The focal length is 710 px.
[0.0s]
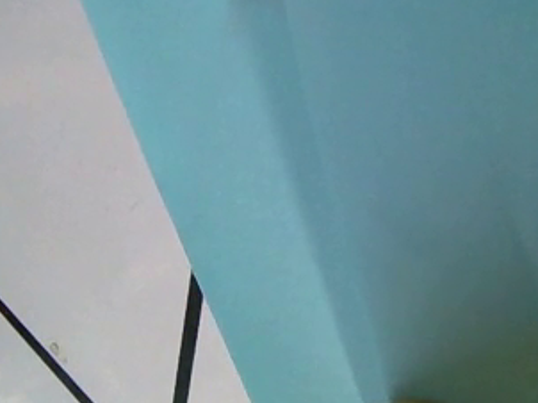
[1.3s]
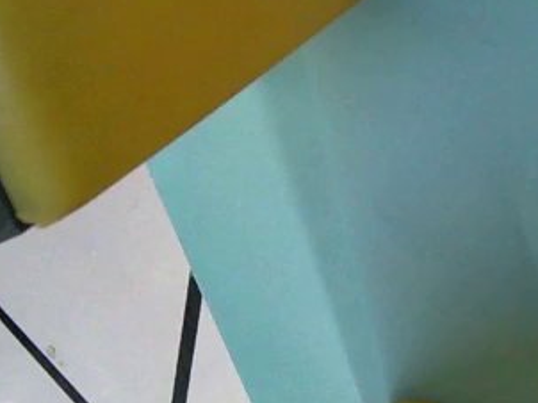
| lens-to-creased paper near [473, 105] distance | 7 cm |
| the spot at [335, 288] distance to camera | 9 cm |
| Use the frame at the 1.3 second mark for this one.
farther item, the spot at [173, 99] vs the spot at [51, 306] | the spot at [51, 306] |
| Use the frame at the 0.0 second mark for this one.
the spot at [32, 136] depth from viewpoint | 16 cm |
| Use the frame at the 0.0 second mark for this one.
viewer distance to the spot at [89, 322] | 16 cm |
